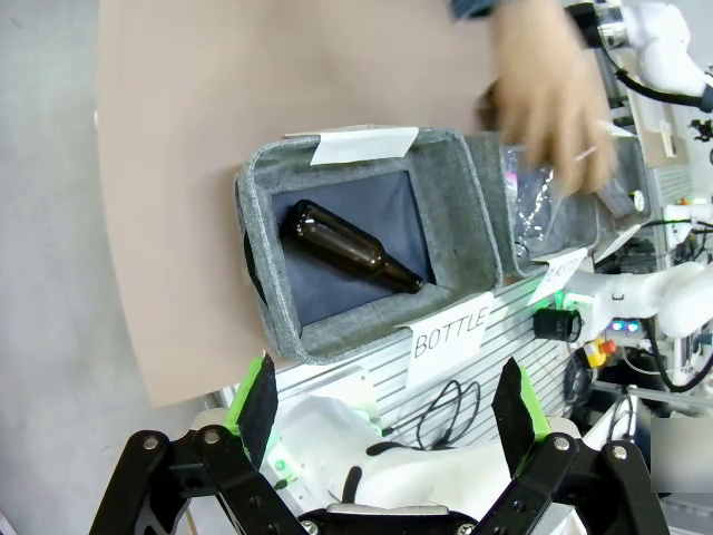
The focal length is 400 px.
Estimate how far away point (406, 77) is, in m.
0.560
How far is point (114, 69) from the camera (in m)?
0.357
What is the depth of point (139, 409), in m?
1.110
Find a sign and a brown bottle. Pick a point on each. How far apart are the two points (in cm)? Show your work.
Sign: at (449, 334), depth: about 46.6 cm
Brown bottle: at (320, 233), depth: about 43.1 cm
Gap across the image: about 18.8 cm
Depth gap = 46.6 - 43.1 = 3.5 cm
Distance = sqrt(gap across the image^2 + depth gap^2) = sqrt(18.8^2 + 3.5^2) = 19.1 cm
